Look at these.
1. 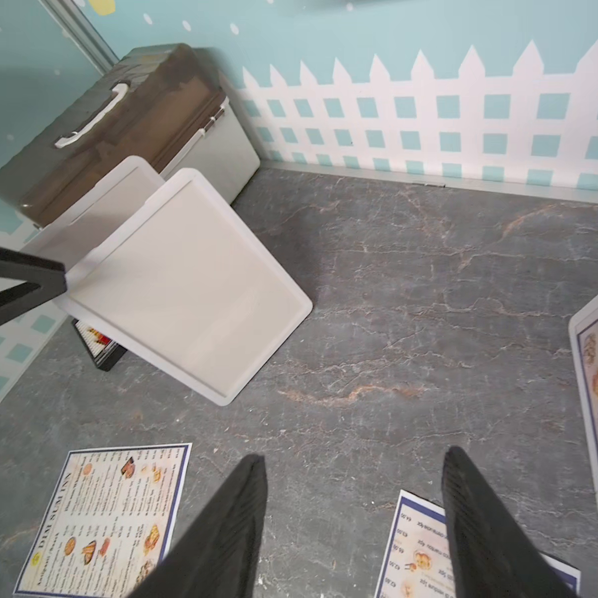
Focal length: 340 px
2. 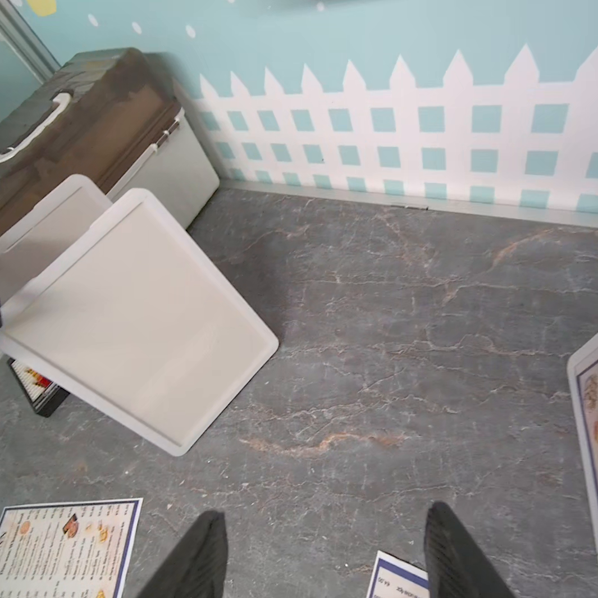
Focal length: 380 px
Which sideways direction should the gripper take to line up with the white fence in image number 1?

right

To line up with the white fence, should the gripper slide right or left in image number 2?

right

